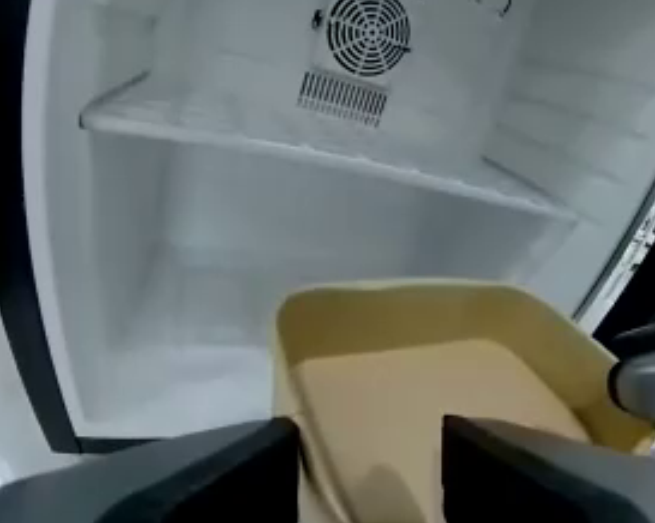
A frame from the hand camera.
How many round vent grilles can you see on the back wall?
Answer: There is one round vent grille.
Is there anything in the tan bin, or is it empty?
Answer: It looks empty.
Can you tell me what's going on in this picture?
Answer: A tan plastic bin is in front of the white interior of an open fridge or freezer, with dark gripper fingers at the bottom of the view.
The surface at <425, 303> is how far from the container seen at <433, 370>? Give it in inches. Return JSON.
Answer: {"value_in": 1.2}
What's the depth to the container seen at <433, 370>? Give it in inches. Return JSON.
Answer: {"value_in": 5.8}
